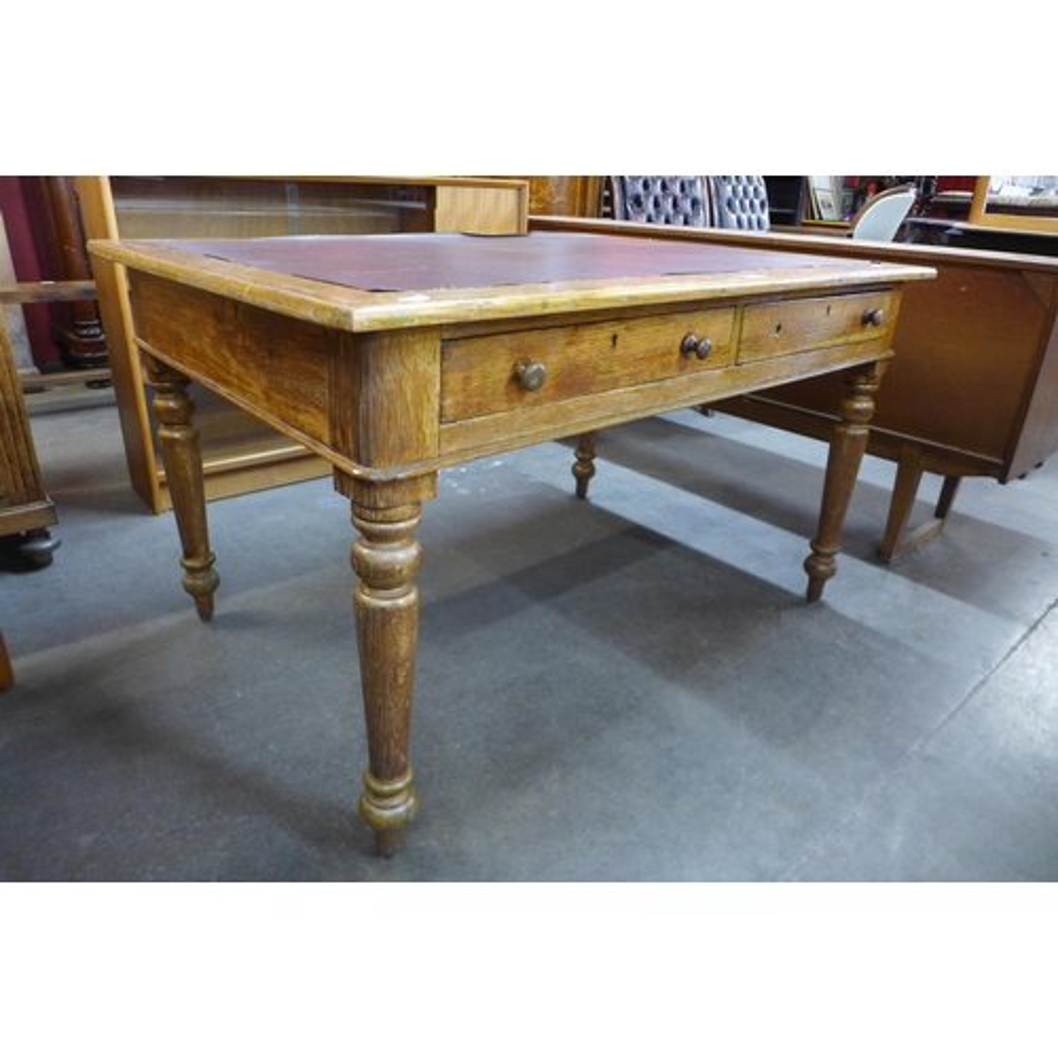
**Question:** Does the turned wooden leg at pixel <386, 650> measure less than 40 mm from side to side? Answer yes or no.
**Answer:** no

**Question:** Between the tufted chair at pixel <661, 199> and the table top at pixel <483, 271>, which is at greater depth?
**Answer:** Looks like the tufted chair.

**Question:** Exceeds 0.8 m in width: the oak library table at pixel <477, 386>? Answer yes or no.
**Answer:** yes

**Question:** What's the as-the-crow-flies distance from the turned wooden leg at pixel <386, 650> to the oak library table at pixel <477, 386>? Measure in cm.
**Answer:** 43.9 cm

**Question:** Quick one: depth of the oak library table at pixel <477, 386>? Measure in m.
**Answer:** 1.647 m from the camera.

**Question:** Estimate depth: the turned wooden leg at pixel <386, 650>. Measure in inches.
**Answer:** About 68.2 in.

